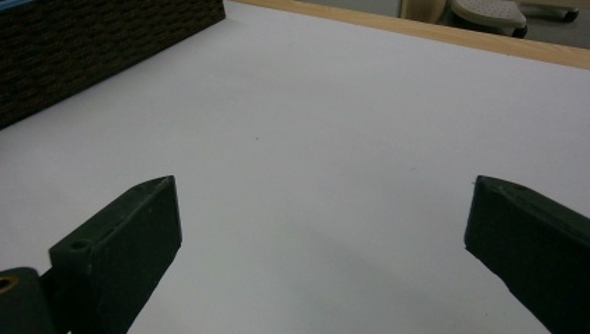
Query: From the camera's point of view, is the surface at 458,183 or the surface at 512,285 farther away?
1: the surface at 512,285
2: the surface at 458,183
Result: 2
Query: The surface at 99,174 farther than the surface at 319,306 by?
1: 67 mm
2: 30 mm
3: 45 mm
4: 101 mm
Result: 4
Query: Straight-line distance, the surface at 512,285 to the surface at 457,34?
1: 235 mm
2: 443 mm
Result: 2
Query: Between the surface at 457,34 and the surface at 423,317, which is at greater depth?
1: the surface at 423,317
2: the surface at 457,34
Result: 2
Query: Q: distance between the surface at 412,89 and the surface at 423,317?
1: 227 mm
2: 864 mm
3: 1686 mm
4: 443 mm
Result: 1
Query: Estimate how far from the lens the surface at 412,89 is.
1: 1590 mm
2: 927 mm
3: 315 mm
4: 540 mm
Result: 3
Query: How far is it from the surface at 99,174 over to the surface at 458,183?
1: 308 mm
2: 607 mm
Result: 1
